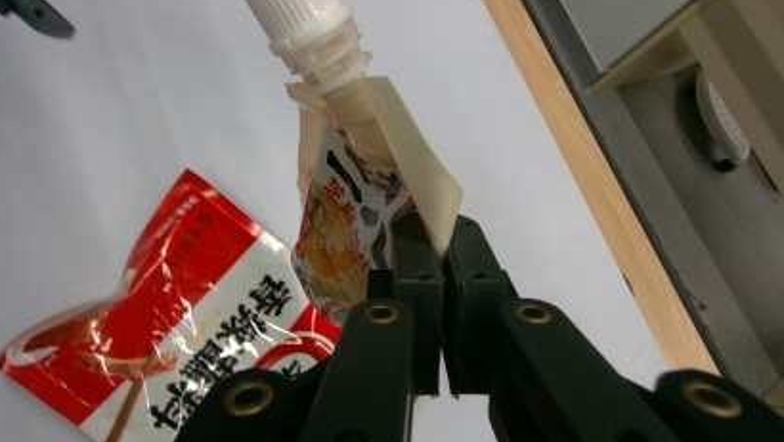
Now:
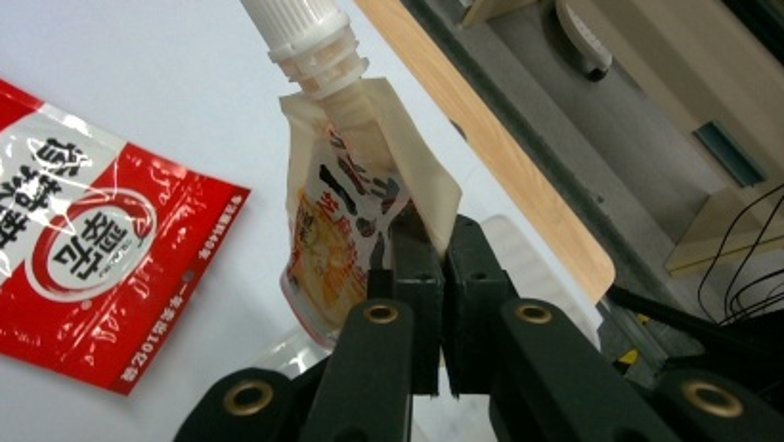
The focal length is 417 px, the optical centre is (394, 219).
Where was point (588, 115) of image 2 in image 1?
[706, 209]
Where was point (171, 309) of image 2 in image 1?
out of view
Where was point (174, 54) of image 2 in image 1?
hidden
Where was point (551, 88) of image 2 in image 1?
[672, 172]
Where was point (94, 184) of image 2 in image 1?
[294, 326]
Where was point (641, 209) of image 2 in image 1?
[747, 327]
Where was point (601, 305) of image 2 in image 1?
hidden
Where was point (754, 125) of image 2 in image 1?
out of view
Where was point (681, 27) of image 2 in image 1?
out of view
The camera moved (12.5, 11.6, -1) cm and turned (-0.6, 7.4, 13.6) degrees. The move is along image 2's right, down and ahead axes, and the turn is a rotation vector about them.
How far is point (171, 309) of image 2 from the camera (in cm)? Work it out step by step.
In image 1: out of view, so can't triangulate
Estimated depth ≈ 26.7 cm
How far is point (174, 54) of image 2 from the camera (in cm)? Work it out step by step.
In image 1: hidden, so can't triangulate
Estimated depth ≈ 36.2 cm
